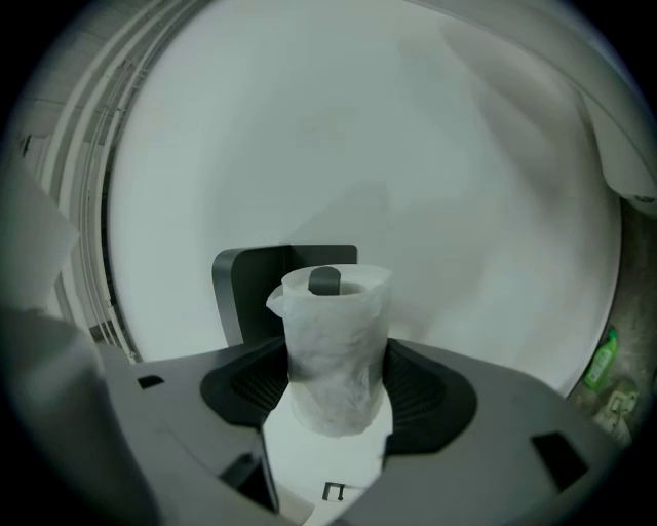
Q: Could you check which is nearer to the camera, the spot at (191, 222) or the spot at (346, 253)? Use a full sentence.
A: Comparing the spot at (191, 222) and the spot at (346, 253), the smaller distance from the camera belongs to the spot at (346, 253).
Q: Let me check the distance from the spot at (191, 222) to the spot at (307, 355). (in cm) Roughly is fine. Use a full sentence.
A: The spot at (191, 222) and the spot at (307, 355) sit about 30cm from each other.
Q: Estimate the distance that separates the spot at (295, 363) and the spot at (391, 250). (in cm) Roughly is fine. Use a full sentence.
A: distance from the spot at (295, 363) to the spot at (391, 250) is roughly 15cm
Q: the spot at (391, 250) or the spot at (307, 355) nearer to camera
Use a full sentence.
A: Between the spot at (391, 250) and the spot at (307, 355), the one closer to the camera is the spot at (307, 355).
